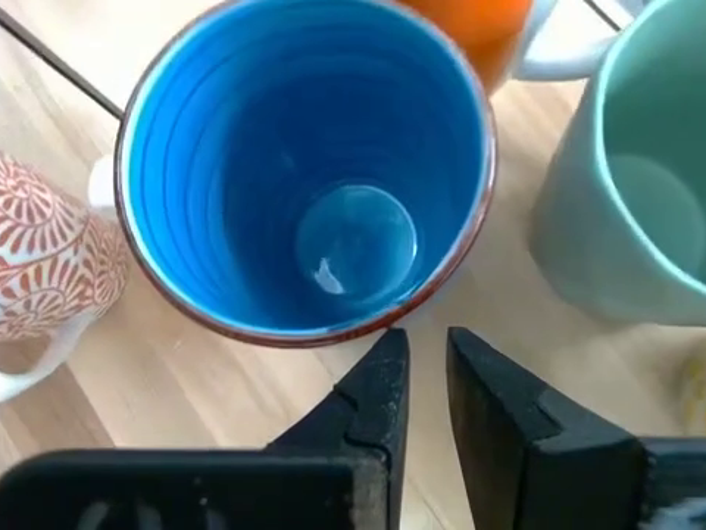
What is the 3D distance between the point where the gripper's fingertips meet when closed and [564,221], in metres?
0.066

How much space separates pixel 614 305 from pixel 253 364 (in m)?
0.176

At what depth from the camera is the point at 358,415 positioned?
0.065 m

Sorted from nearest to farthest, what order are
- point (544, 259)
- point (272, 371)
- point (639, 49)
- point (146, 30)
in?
1. point (639, 49)
2. point (544, 259)
3. point (272, 371)
4. point (146, 30)

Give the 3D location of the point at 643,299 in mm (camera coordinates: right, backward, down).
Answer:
(78, -123, 9)

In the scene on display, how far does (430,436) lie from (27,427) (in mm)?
217

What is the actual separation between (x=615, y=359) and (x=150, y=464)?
19.6 centimetres

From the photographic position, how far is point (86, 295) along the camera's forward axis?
0.229m

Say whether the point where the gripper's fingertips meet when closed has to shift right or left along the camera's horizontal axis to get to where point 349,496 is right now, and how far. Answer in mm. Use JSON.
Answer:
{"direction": "left", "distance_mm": 18}

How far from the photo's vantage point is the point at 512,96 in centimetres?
21.5

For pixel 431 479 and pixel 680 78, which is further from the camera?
pixel 431 479

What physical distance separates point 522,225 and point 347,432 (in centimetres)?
16.5

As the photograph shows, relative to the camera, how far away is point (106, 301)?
0.830ft

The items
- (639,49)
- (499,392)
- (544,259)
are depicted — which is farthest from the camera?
(544,259)

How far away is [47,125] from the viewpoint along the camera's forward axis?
11.73 inches

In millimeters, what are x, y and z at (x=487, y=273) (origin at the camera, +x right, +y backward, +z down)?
(58, -202, 3)

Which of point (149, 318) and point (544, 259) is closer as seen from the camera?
point (544, 259)

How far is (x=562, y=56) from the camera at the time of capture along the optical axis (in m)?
0.172

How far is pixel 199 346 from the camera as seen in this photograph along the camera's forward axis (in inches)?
10.23

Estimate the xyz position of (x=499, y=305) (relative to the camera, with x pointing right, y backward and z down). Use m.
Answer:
(0.062, -0.198, 0.017)

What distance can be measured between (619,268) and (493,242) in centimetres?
8.6

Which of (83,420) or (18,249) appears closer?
(18,249)

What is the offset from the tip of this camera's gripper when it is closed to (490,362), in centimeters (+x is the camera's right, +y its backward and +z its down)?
(0.7, 2.4, -0.2)

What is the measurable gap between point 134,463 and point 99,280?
227 millimetres

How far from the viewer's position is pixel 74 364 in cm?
26.7

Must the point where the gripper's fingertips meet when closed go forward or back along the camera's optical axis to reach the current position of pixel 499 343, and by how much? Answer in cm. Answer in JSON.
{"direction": "forward", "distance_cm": 8.8}

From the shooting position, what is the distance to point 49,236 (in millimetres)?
199
